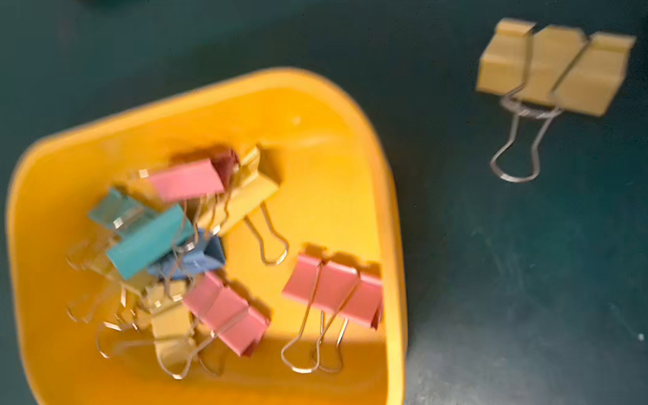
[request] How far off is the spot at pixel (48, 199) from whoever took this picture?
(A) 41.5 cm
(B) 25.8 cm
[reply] (B)
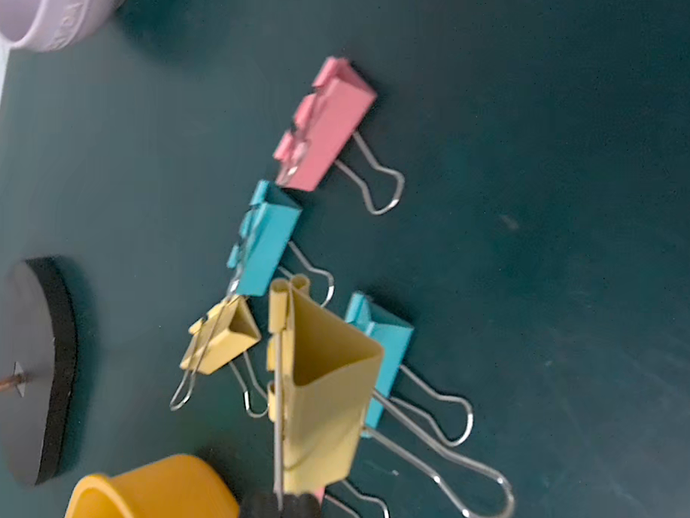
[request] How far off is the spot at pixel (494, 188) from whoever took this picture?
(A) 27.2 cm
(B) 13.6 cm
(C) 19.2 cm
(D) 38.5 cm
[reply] (C)
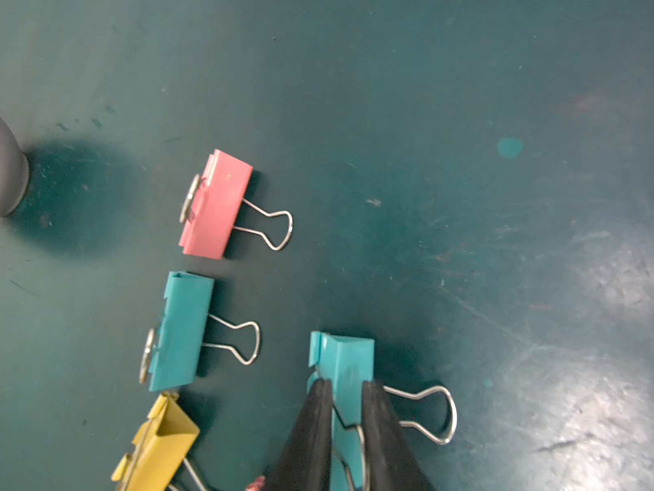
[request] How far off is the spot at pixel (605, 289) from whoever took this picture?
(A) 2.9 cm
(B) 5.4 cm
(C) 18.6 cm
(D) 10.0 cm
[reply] (D)
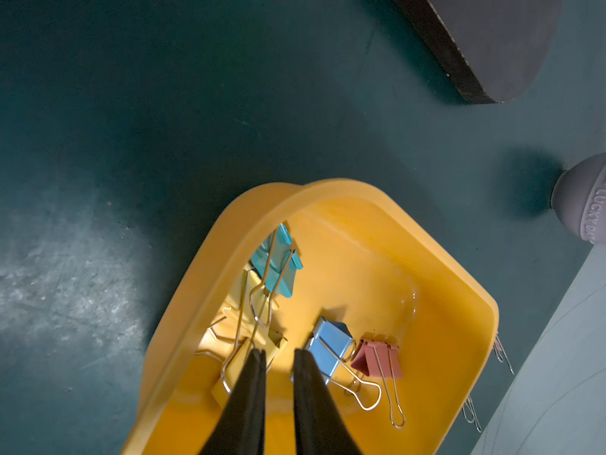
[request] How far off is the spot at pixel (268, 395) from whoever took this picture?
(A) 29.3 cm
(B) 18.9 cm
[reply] (B)
